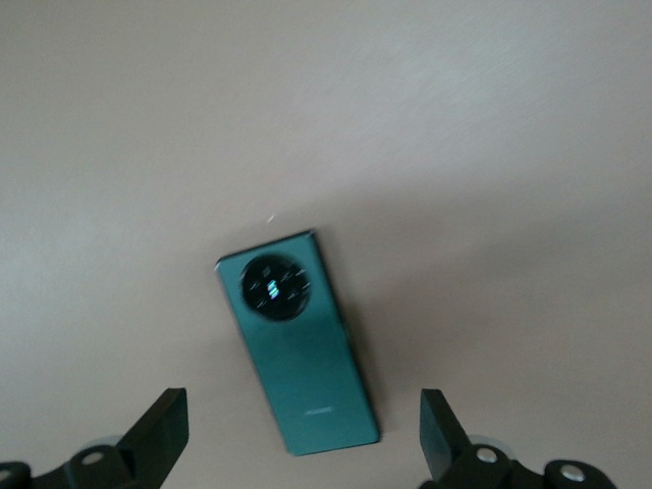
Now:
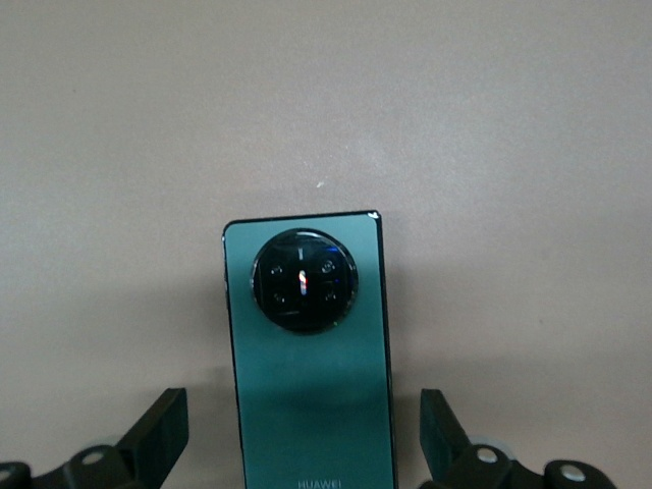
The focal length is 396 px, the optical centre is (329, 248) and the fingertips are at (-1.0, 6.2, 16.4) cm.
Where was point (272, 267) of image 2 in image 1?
[252, 282]
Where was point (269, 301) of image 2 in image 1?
[255, 303]
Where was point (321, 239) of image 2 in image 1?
[279, 257]
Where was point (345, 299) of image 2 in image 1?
[304, 293]
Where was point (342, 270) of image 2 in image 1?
[297, 275]
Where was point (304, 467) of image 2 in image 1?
[306, 401]
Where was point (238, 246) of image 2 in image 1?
[228, 272]
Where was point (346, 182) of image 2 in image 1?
[287, 214]
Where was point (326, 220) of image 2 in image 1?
[279, 244]
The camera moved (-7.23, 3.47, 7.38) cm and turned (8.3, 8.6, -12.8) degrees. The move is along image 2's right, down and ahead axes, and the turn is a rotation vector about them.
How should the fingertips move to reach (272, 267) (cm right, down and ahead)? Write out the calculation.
In image 1: (252, 282)
Lens distortion: small
Without the rotation = (252, 282) rotated by (-8.3, -8.6, 12.8) degrees = (173, 317)
Parallax in x = 173 − 272 = -99 px
Pixels from centre = 173 − 329 = -156 px
Depth = (focal length × move right − pixels from centre × move ahead) ÷ parallax = (396 × (-7.23) − (-156) × 7.38) ÷ (-99) = (-2863.08 − (-1151.28)) ÷ (-99) = -1711.8 ÷ (-99) = 17.3 cm
Right of the camera = (x − centre x) × depth ÷ focal length = (272 − 329) × 17.3 ÷ 396 = -2.5 cm
Down from the camera = (y − centre y) × depth ÷ focal length = (267 − 248) × 17.3 ÷ 396 = 0.8 cm
Offset = (right, down, depth) − fingertips = (-2.5, 0.8, 17.3) − (-1.0, 6.2, 16.4) = (-1.5, -5.4, 0.9) cm
Between the fingers? no
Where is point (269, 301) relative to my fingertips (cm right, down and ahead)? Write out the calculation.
In image 1: (255, 303)
Lens distortion: small
Without the rotation = (255, 303) rotated by (-8.3, -8.6, 12.8) degrees = (170, 340)
Parallax in x = 170 − 269 = -99 px
Pixels from centre = 170 − 329 = -159 px
Depth = (focal length × move right − pixels from centre × move ahead) ÷ parallax = (396 × (-7.23) − (-159) × 7.38) ÷ (-99) = (-2863.08 − (-1173.42)) ÷ (-99) = -1689.66 ÷ (-99) = 17.1 cm
Right of the camera = (x − centre x) × depth ÷ focal length = (269 − 329) × 17.1 ÷ 396 = -2.6 cm
Down from the camera = (y − centre y) × depth ÷ focal length = (301 − 248) × 17.1 ÷ 396 = 2.3 cm
Offset = (right, down, depth) − fingertips = (-2.6, 2.3, 17.1) − (-1.0, 6.2, 16.4) = (-1.6, -3.9, 0.7) cm
Between the fingers? no
